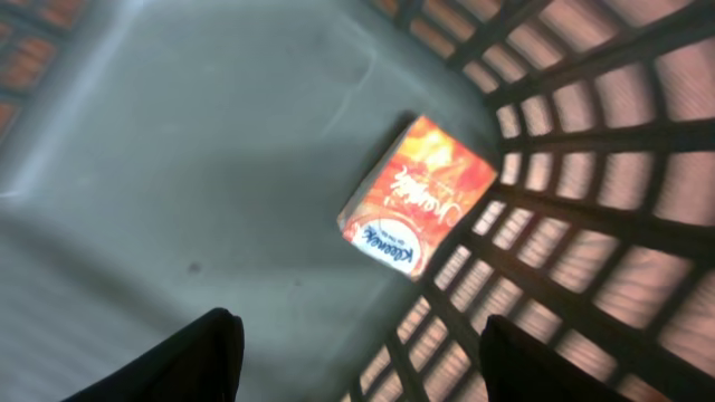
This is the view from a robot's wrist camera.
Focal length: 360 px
1. Point column 385, row 239 — depth in cm?
18.9 centimeters.
2. Along the viewing direction, how far away is point column 278, row 166 in cm?
21.6 centimeters.
3. Let me know whether point column 92, row 37 is farther from the camera than 8.4 centimeters.
Yes.
4. Give the depth of point column 108, row 53 relative to the camera. I need it in cm.
19.6 centimeters.
